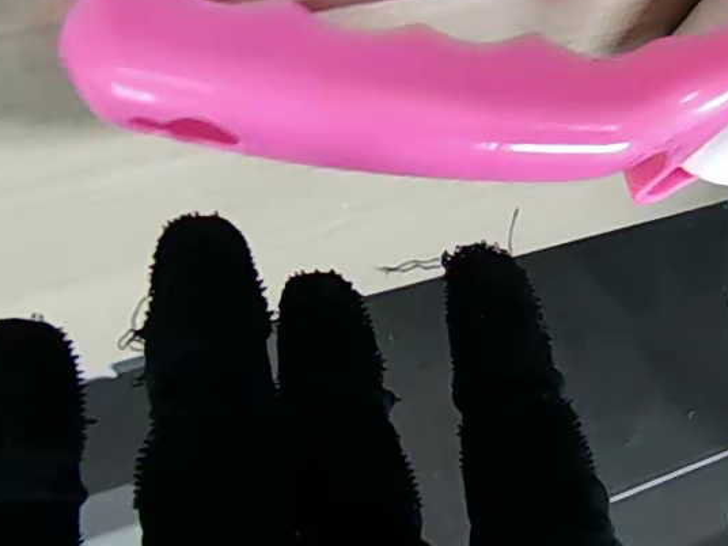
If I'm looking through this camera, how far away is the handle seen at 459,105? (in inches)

4.5 inches, roughly.

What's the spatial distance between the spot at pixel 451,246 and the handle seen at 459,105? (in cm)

22.4 centimeters

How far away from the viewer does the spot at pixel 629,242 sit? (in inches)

Somewhere near 20.0 inches.

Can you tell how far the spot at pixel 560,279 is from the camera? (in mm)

About 489 millimeters.

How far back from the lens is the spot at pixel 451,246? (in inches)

I'd estimate 13.2 inches.

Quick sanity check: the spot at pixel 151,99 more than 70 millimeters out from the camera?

yes

